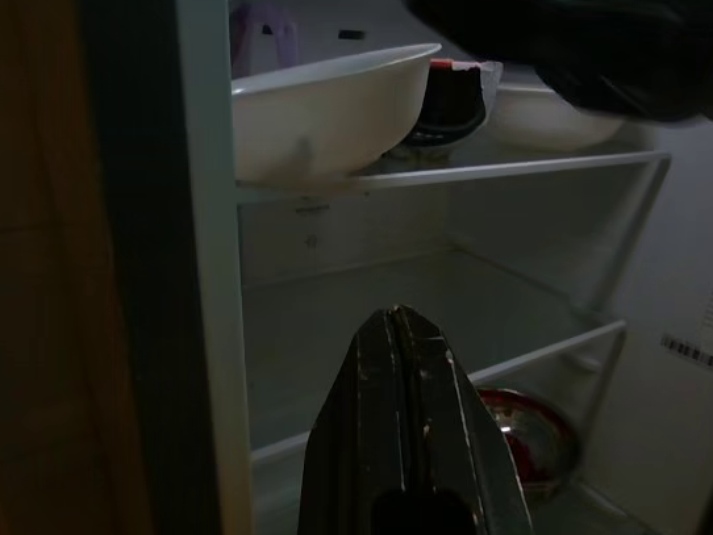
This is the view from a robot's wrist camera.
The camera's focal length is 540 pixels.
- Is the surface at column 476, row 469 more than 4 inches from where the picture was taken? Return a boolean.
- false
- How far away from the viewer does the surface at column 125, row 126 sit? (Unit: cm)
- 15.0 centimetres
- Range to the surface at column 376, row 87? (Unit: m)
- 0.266 metres
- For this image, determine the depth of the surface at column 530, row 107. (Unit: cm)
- 43.5 centimetres
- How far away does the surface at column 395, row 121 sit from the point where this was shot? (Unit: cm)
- 28.8 centimetres
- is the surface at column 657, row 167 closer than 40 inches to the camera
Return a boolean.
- true
